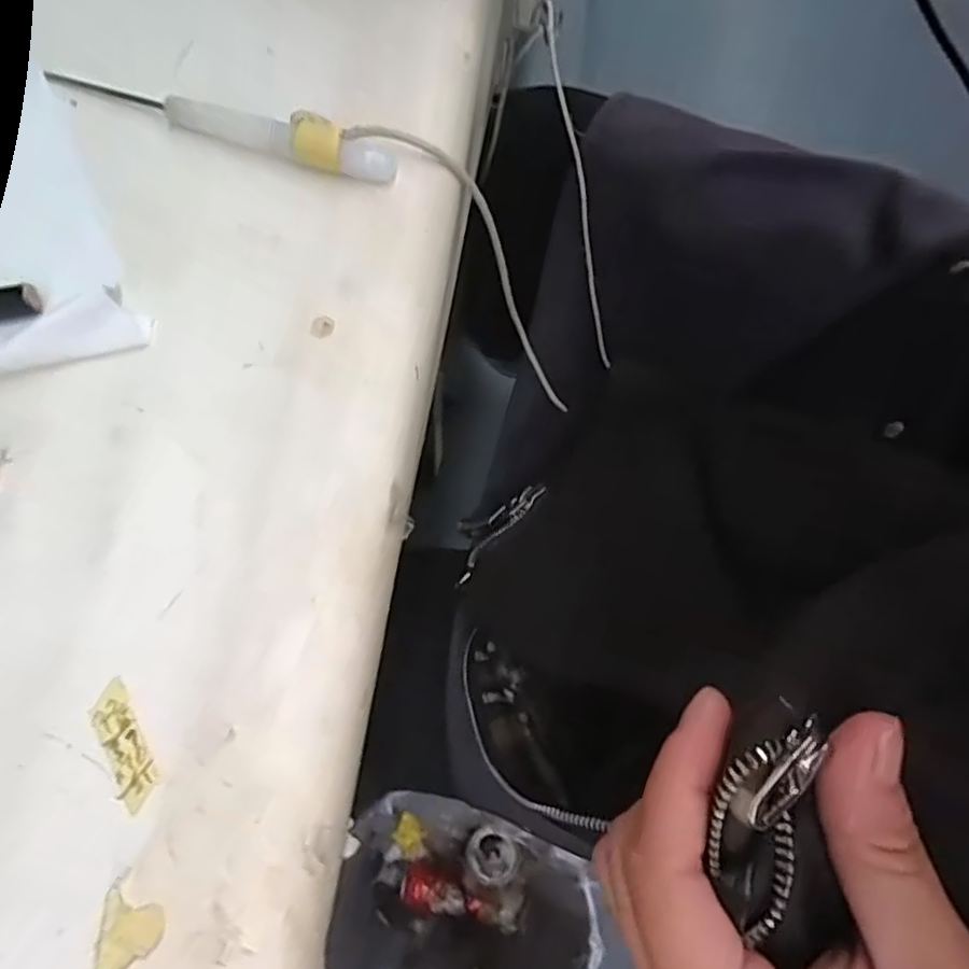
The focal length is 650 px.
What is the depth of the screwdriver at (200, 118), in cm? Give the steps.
Opposite edges: (45, 73), (396, 173)
Real size parallel to the image plane: about 12.8 cm
Size in the image = sqrt((396 - 45)^2 + (173 - 73)^2) = 365 px
Distance from the camera = focal length * real size / size in the image = 650 * 12.8 / 365 = 22.8 cm
